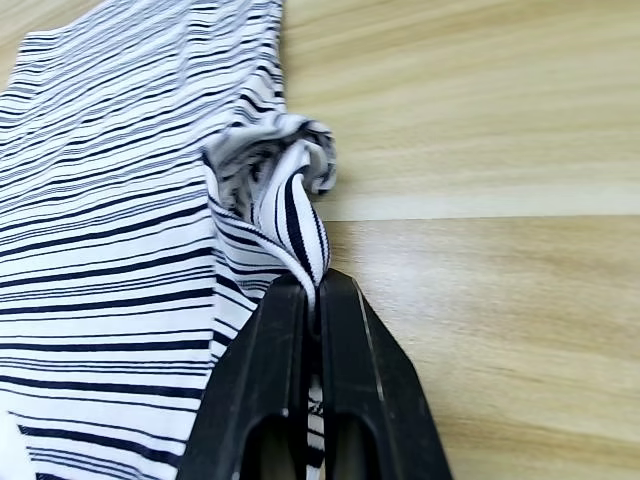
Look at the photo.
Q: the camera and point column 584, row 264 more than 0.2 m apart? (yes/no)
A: No
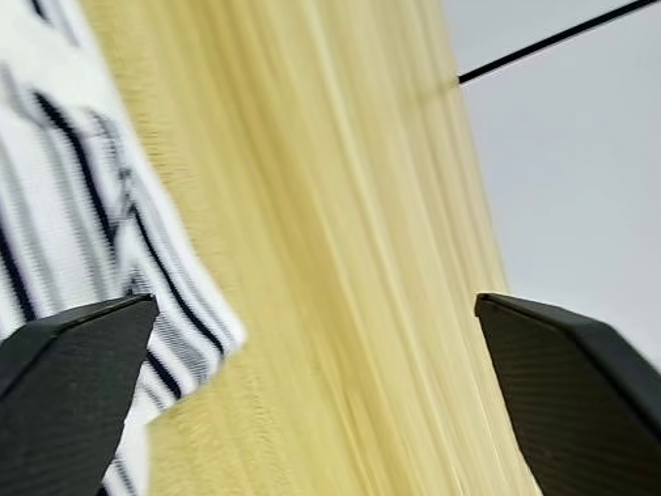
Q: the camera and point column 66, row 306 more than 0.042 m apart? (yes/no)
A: Yes
